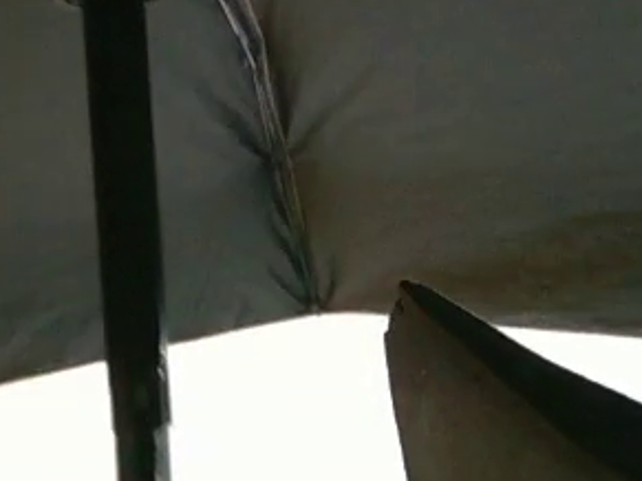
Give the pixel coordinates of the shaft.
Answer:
[122, 206]

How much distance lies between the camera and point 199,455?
0.833 metres

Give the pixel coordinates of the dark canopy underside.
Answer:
(629, 51)

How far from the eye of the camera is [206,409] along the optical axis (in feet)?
2.757

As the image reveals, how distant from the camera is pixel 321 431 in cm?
82.5

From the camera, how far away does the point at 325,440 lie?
822mm

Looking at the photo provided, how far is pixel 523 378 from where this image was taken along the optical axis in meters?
0.112

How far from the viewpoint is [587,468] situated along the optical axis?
9.1 cm

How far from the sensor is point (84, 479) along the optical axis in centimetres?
84.1

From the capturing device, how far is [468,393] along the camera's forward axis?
0.120 m
